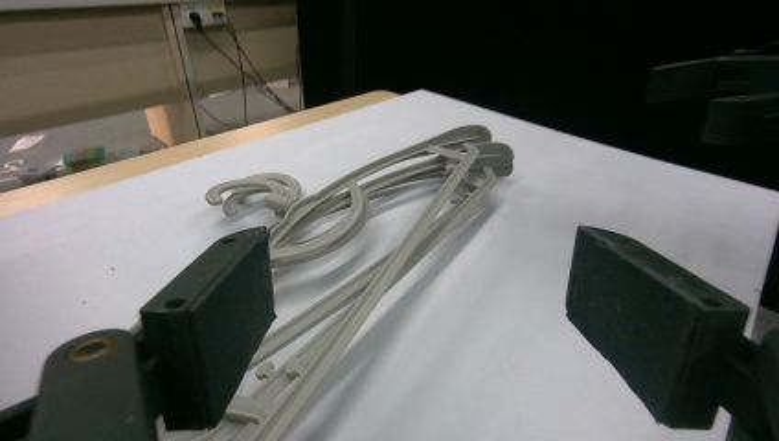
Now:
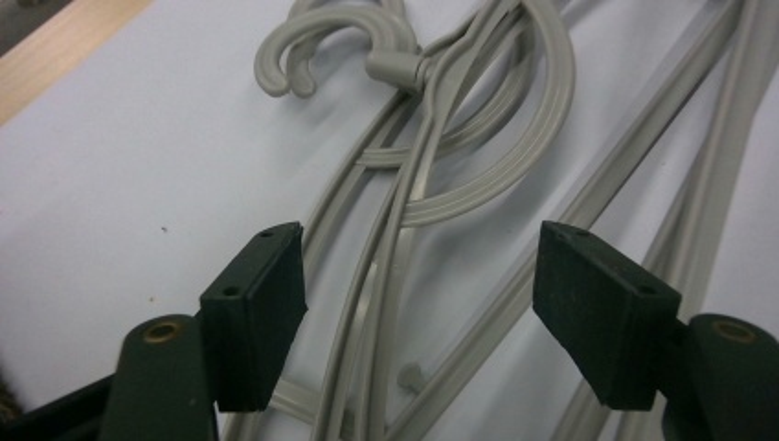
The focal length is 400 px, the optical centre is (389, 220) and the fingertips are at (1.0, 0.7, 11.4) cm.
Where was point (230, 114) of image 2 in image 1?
[180, 222]
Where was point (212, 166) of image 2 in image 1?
[158, 243]
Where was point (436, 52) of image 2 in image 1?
[304, 201]
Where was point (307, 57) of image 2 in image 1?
[238, 201]
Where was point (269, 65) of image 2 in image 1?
[214, 196]
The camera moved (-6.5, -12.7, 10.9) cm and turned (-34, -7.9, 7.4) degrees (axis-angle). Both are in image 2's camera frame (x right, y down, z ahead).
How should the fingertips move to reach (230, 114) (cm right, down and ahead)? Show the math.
In image 1: (180, 222)
Lens distortion: small
With the camera's turn undone = (180, 222) rotated by (34, 7.9, -7.4) degrees = (204, -8)
Disparity in y = -8 - 114 = -122 px
Pixels from centre = -8 - 220 = -228 px
Depth = (focal length * move down - pixels from centre * move ahead) / disparity = (400 * (-12.7) - (-228) * 10.9) / (-122) = (-5080 - (-2485.2)) / (-122) = -2594.8 / (-122) = 21.3 cm
Right of the camera = (x - centre x) * depth / focal length = (230 - 389) * 21.3 / 400 = -8.5 cm
Down from the camera = (y - centre y) * depth / focal length = (114 - 220) * 21.3 / 400 = -5.6 cm
From the fingertips = (right, down, depth) - fingertips = (-8.5, -5.6, 21.3) - (1.0, 0.7, 11.4) = (-9.5, -6.3, 9.9) cm
Between the fingers? no
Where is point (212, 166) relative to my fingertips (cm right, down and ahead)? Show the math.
In image 1: (158, 243)
Lens distortion: small
With the camera's turn undone = (158, 243) rotated by (34, 7.9, -7.4) degrees = (192, 22)
Disparity in y = 22 - 166 = -144 px
Pixels from centre = 22 - 220 = -198 px
Depth = (focal length * move down - pixels from centre * move ahead) / disparity = (400 * (-12.7) - (-198) * 10.9) / (-144) = (-5080 - (-2158.2)) / (-144) = -2921.8 / (-144) = 20.3 cm
Right of the camera = (x - centre x) * depth / focal length = (212 - 389) * 20.3 / 400 = -9.0 cm
Down from the camera = (y - centre y) * depth / focal length = (166 - 220) * 20.3 / 400 = -2.7 cm
From the fingertips = (right, down, depth) - fingertips = (-9.0, -2.7, 20.3) - (1.0, 0.7, 11.4) = (-10.0, -3.4, 8.9) cm
Between the fingers? no
